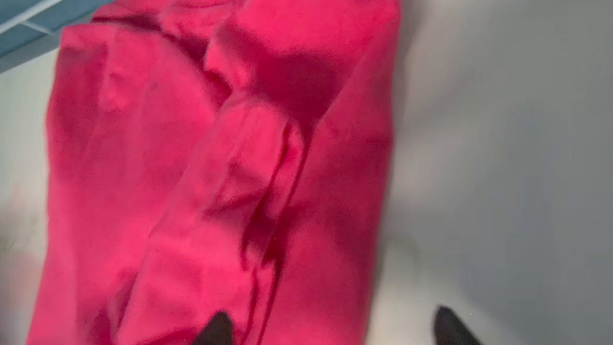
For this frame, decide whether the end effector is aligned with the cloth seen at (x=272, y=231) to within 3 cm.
Yep
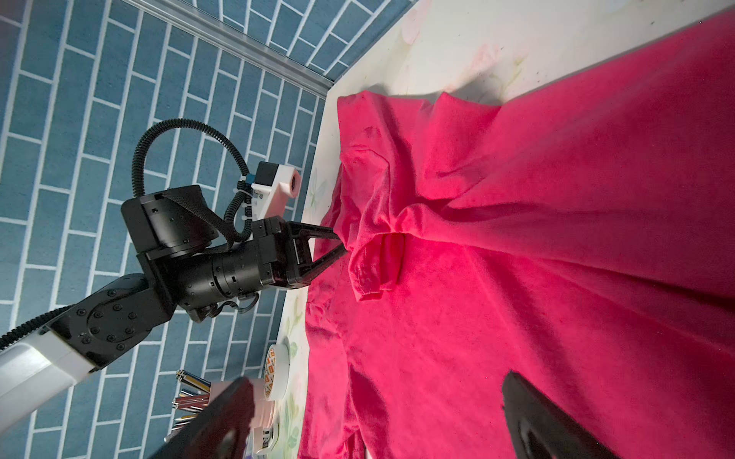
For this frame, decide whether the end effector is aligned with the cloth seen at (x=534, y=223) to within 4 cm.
Nope
